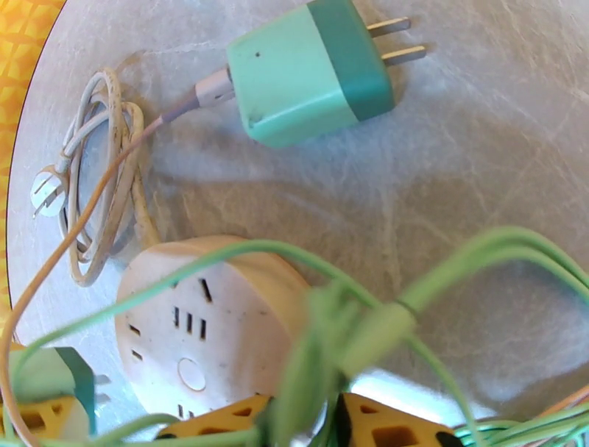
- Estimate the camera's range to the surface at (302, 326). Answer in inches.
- From the viewpoint of this photo, the surface at (302, 326) is 3.5 inches away.
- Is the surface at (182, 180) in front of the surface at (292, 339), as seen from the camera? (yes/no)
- No
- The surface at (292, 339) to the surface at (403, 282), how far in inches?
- The 3D distance between the surface at (292, 339) and the surface at (403, 282) comes to 1.6 inches.
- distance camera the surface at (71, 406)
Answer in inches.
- The estimated depth of the surface at (71, 406) from the camera is 3.0 inches.
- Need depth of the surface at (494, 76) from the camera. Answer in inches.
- In camera coordinates, the surface at (494, 76) has a depth of 3.0 inches.
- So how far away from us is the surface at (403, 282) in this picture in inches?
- The range from the camera to the surface at (403, 282) is 3.9 inches.
